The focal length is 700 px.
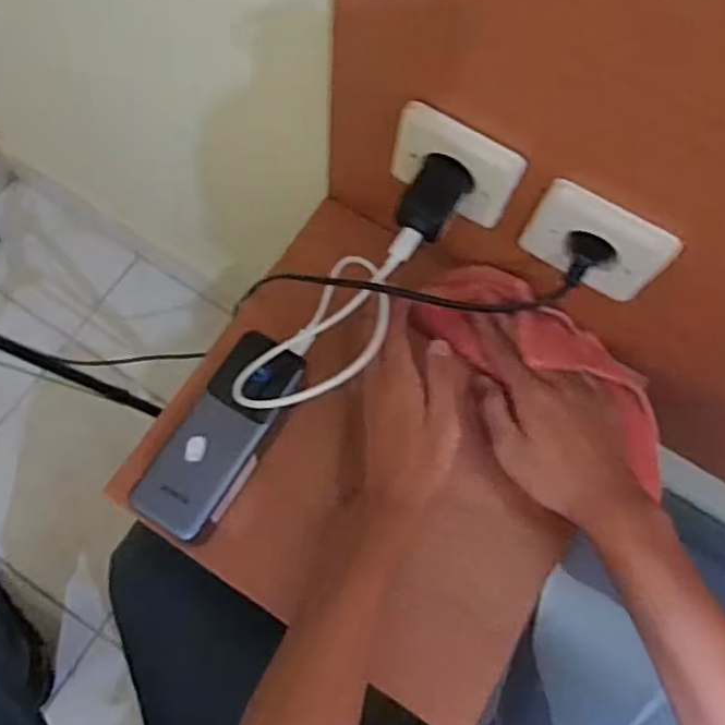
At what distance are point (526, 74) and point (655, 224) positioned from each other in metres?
0.119

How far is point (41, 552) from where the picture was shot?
0.998 meters

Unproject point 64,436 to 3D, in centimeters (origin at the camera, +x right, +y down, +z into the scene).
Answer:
(-43.9, 10.7, 102.0)

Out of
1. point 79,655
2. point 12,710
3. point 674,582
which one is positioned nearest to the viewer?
point 674,582

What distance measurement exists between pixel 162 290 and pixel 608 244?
78.8cm

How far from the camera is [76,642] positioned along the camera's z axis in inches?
37.19

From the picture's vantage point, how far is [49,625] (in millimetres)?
972

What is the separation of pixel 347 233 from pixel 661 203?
0.810ft

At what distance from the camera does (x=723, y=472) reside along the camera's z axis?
62.2 cm

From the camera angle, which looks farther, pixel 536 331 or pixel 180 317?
pixel 180 317

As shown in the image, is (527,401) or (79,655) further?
(79,655)

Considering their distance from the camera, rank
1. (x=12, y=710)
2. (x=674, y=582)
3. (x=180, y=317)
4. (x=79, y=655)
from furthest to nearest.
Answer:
(x=180, y=317)
(x=79, y=655)
(x=12, y=710)
(x=674, y=582)

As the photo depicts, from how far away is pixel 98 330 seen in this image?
1048 millimetres

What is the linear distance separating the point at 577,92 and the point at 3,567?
0.952 metres

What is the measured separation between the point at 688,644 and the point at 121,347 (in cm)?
85.2

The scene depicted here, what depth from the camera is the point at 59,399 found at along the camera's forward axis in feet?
3.326

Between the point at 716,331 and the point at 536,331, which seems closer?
the point at 716,331

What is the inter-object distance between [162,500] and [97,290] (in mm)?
773

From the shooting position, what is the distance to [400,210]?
44.8cm

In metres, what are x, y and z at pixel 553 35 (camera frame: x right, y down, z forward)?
(0.094, -0.162, 0.342)

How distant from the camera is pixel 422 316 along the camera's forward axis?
0.540m

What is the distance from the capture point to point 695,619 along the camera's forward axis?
0.419 meters

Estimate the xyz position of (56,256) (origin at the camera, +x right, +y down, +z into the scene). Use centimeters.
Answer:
(-50.9, -17.7, 113.3)
